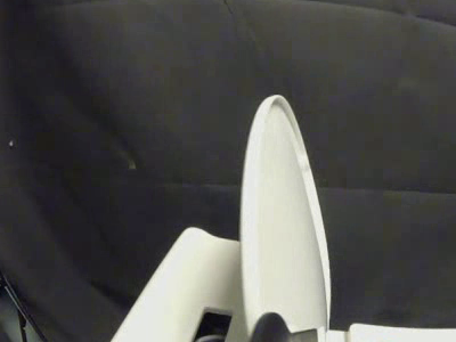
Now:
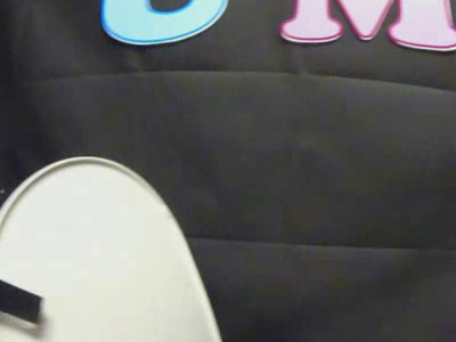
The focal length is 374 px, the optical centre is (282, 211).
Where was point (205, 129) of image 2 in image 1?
[298, 65]
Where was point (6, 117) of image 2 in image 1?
[21, 53]
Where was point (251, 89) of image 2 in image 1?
[353, 25]
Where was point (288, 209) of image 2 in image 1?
[381, 155]
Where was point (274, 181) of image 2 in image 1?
[370, 126]
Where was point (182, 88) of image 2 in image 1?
[272, 17]
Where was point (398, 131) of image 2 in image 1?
out of view
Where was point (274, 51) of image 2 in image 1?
out of view
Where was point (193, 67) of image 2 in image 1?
out of view
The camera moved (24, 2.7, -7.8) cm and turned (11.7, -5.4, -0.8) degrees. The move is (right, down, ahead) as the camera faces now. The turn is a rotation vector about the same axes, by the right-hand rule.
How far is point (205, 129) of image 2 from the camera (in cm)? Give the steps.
Same point in image 1: (298, 65)
Lens distortion: too large to triangulate
Depth ≈ 71.1 cm
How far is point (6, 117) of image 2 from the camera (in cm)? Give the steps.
Same point in image 1: (21, 53)
Lens distortion: too large to triangulate
Depth ≈ 72.6 cm
